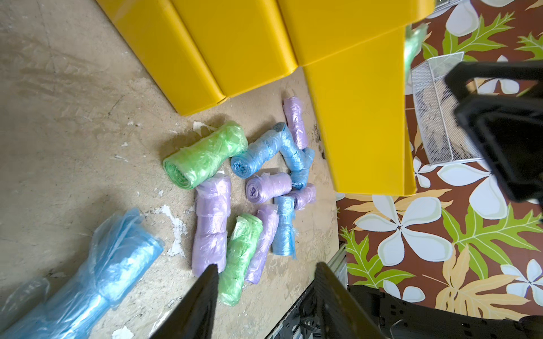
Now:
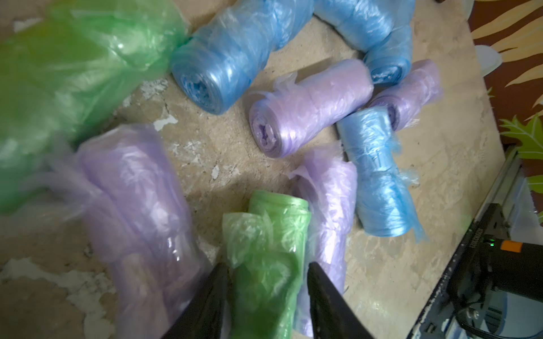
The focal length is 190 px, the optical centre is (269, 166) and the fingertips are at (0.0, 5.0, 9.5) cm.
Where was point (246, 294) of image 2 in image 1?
[234, 251]
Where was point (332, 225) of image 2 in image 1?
[267, 236]
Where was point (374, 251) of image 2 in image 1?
[273, 267]
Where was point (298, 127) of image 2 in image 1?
[267, 194]
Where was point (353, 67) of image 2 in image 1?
[287, 177]
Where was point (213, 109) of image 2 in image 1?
[241, 176]
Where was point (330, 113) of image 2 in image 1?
[276, 193]
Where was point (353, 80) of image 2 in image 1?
[286, 183]
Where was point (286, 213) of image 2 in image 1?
[256, 224]
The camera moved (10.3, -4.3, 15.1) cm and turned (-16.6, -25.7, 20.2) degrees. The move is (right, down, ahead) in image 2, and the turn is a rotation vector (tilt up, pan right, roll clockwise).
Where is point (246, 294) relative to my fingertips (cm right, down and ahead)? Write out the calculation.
Same point in image 1: (234, 251)
Lens distortion: small
Without the rotation = (234, 251) rotated by (16.6, 25.7, -20.2) degrees = (340, 185)
Shift in y = 185 − 294 = -109 px
Pixels from centre = 185 − 166 = 19 px
Depth = (focal length × move down − pixels from centre × move ahead) ÷ shift = (190 × (-4.3) − 19 × 15.1) ÷ (-109) = (-817 − 286.9) ÷ (-109) = -1103.9 ÷ (-109) = 10.1 cm
Right of the camera ≈ -1.2 cm
Down from the camera ≈ 6.4 cm
From the fingertips = (right, down, depth) − fingertips = (-1.2, 6.4, 10.1) − (0.0, 5.0, 9.5) = (-1.2, 1.4, 0.6) cm
Would closing now pinch that exact spot? maybe
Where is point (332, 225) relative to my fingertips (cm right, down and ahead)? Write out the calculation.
Same point in image 1: (267, 236)
Lens distortion: small
Without the rotation = (267, 236) rotated by (16.6, 25.7, -20.2) degrees = (371, 163)
Shift in y = 163 − 225 = -62 px
Pixels from centre = 163 − 166 = -3 px
Depth = (focal length × move down − pixels from centre × move ahead) ÷ shift = (190 × (-4.3) − (-3) × 15.1) ÷ (-62) = (-817 − (-45.3)) ÷ (-62) = -771.7 ÷ (-62) = 12.4 cm
Right of the camera ≈ 4.1 cm
Down from the camera ≈ 3.6 cm
From the fingertips = (right, down, depth) − fingertips = (4.1, 3.6, 12.4) − (0.0, 5.0, 9.5) = (4.1, -1.4, 2.9) cm
Would closing now pinch that exact spot? no
